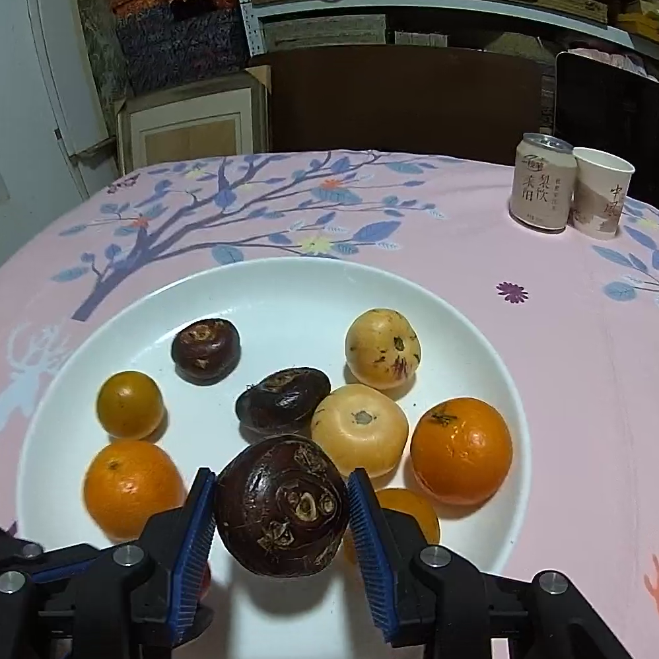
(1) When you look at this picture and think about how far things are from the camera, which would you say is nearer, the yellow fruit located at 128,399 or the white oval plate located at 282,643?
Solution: the white oval plate
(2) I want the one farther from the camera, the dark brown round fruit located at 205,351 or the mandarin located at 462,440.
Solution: the dark brown round fruit
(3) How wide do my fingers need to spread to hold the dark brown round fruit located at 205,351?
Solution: 4.2 cm
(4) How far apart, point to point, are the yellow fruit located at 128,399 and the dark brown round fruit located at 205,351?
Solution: 5.5 cm
